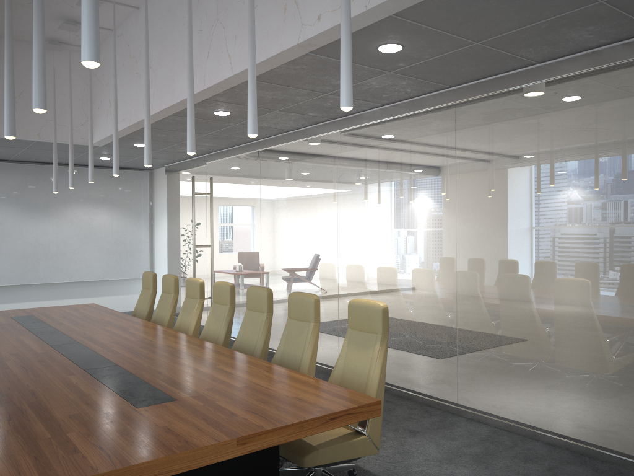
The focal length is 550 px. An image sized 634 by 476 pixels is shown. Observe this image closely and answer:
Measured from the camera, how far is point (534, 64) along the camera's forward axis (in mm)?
5086

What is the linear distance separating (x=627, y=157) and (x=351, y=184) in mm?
3448

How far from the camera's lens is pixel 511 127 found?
17.5 ft

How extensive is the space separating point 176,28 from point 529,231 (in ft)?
14.7

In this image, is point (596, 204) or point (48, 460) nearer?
point (48, 460)

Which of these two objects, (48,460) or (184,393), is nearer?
(48,460)

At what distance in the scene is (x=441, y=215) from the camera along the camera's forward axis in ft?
19.8

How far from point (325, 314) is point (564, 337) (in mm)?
3493

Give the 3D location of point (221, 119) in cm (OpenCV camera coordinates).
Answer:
(-128, -159, 737)

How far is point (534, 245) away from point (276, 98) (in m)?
3.19

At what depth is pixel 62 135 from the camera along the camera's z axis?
8898mm

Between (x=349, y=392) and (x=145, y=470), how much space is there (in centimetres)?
150

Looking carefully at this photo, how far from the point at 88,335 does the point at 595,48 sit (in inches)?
220

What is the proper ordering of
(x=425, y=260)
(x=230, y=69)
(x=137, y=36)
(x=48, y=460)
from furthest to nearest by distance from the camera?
1. (x=137, y=36)
2. (x=425, y=260)
3. (x=230, y=69)
4. (x=48, y=460)

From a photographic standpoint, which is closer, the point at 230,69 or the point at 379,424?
the point at 379,424

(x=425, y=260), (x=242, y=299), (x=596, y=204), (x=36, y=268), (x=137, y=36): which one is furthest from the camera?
(x=36, y=268)

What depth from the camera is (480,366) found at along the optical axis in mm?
5651

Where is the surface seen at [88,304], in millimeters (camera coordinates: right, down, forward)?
(-3524, 1028, 8482)

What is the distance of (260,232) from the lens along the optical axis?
9.08 meters

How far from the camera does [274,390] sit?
3.73 meters

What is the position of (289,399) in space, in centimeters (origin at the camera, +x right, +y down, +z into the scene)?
(-18, 103, 352)

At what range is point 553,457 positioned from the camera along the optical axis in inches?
187

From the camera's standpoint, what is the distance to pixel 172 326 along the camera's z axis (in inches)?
293
